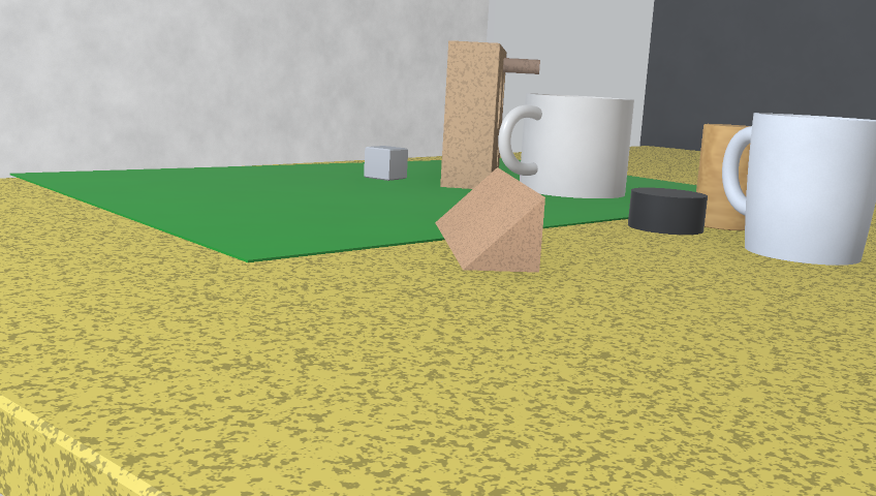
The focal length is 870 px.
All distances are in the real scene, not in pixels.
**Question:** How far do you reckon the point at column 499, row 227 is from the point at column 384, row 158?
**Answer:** Approximately 322 millimetres.

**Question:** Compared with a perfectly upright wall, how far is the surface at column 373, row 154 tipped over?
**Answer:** Approximately 1°.

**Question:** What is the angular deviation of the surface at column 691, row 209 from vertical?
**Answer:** Approximately 0°.

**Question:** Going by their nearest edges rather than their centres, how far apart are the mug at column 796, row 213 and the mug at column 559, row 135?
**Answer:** Approximately 136 millimetres.

